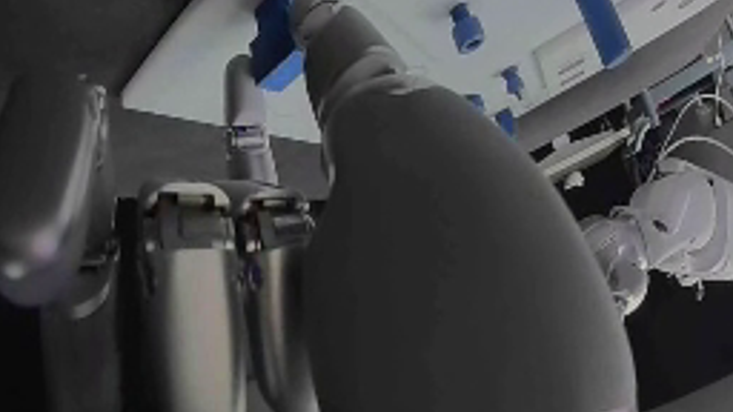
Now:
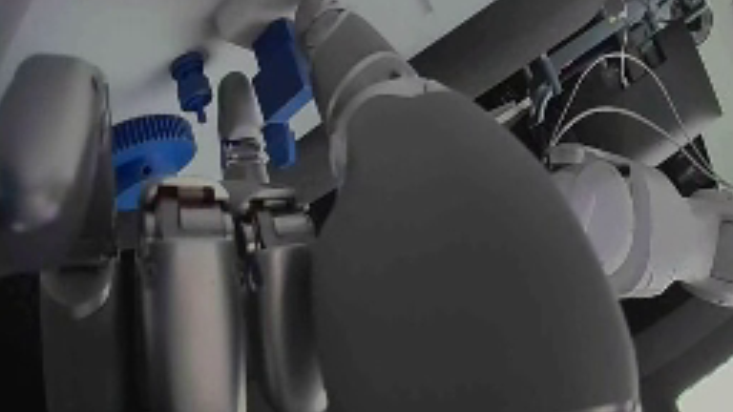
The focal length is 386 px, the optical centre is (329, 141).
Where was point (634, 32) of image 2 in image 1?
[728, 74]
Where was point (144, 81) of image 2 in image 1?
[490, 75]
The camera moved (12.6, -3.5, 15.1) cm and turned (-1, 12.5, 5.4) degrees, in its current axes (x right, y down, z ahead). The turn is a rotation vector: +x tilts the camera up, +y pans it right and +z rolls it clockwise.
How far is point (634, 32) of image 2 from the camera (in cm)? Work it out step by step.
Same point in image 1: (728, 74)
Lens distortion: too large to triangulate
Depth: about 121.6 cm
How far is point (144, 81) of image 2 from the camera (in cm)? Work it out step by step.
Same point in image 1: (490, 75)
Lens distortion: too large to triangulate
Depth: about 14.0 cm
